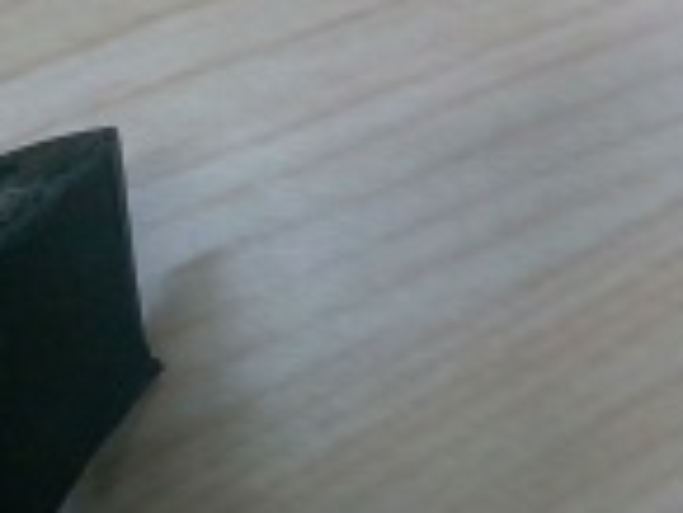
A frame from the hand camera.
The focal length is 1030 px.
The spot at pixel (68, 251) vs the spot at pixel (162, 501): is the first one nearer the camera?
A: Yes
B: No
Answer: A: Yes
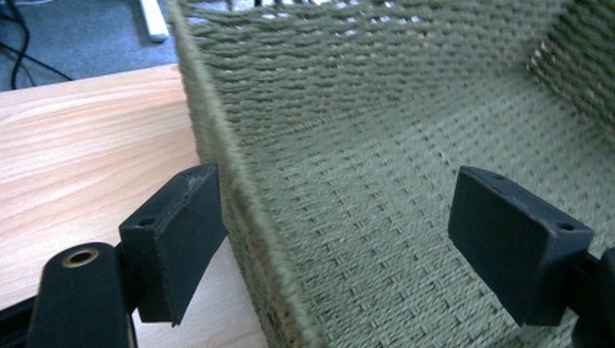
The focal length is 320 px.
The spot at pixel (470, 47) vs the spot at pixel (176, 250): is the first one nearer the camera?
A: No
B: Yes
Answer: A: No
